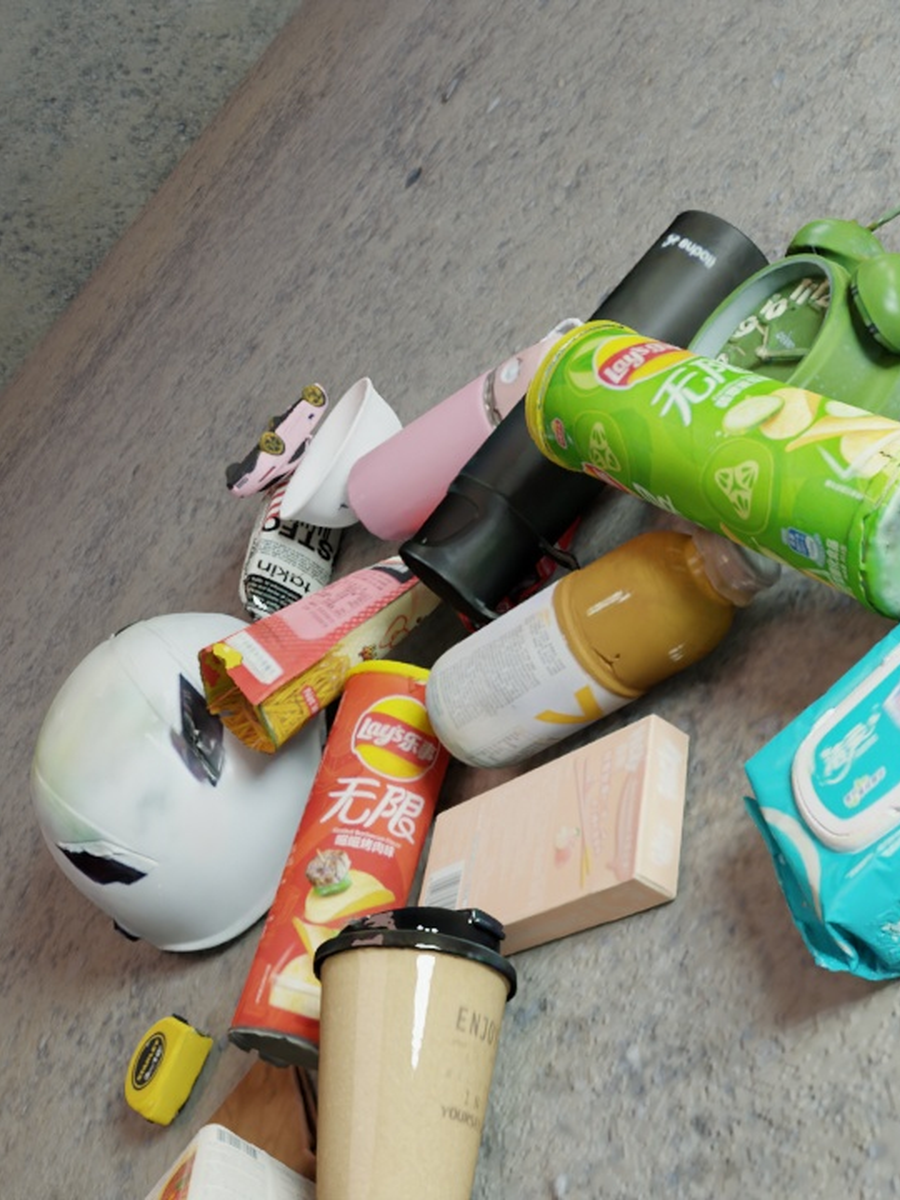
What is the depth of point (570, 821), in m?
0.70
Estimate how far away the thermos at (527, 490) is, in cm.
81.4
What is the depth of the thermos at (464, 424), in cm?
97.7
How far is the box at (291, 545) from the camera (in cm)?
114.6
